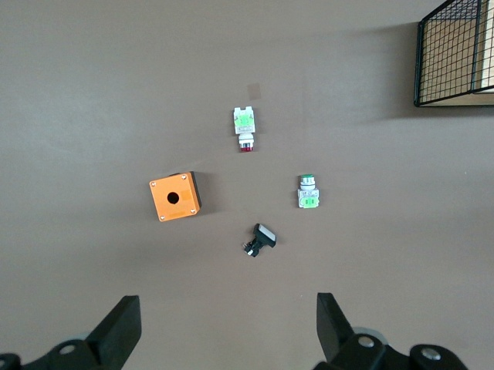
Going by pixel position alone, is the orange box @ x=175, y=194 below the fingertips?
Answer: no
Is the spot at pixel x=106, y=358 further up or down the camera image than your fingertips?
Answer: down
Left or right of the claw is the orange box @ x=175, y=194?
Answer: left
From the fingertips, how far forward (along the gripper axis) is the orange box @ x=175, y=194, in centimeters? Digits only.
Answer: 38.9
